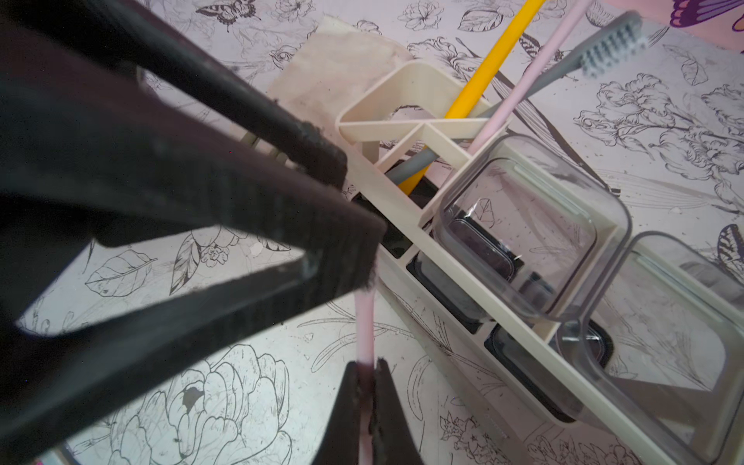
To aim directly at the grey toothbrush seen at (618, 41), the end effector must shift, in its own camera frame, up.
To aim directly at the yellow toothbrush seen at (476, 86), the end effector must shift, in its own camera frame, up.
The remaining forward travel before the fingers are even with the yellow toothbrush seen at (476, 86) is 10.3 centimetres.
With respect to the fingers, the grey toothbrush seen at (618, 41) is located on the right.
Measured sideways from the fingers, the position of the yellow toothbrush seen at (476, 86) is 6.1 centimetres right.
